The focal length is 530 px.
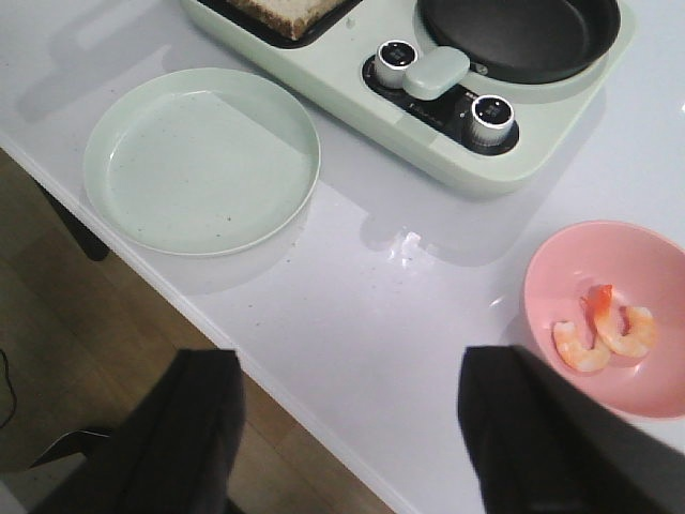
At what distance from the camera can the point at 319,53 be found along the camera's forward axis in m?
0.426

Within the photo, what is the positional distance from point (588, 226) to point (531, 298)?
62 millimetres

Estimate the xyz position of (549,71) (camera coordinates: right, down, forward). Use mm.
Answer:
(162, -133, 408)

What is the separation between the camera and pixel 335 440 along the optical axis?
34.9 cm

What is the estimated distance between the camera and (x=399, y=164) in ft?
1.481

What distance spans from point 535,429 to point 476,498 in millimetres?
287

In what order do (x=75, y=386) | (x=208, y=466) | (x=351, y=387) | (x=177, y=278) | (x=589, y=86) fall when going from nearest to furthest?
(x=208, y=466) → (x=351, y=387) → (x=177, y=278) → (x=589, y=86) → (x=75, y=386)

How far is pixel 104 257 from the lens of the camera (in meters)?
1.246

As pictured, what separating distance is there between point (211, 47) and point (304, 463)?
0.841 metres

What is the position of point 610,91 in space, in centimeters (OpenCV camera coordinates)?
(25.7, -14.5, 50.3)

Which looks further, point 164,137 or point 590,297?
point 164,137

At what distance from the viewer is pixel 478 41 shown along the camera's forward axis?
42.5 centimetres

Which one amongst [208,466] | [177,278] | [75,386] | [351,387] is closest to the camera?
[208,466]

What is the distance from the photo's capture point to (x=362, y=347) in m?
0.377

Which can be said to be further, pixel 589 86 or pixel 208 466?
pixel 589 86

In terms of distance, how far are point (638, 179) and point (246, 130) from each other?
34.0 cm

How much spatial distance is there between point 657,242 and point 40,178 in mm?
470

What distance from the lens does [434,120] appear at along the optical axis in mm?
398

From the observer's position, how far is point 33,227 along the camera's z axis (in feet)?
4.223

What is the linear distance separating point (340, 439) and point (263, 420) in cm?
79.9

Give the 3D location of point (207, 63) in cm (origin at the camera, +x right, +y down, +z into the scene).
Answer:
(-12.3, -16.8, 49.3)

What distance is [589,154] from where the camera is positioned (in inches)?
18.39

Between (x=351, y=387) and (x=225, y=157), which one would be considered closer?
(x=351, y=387)
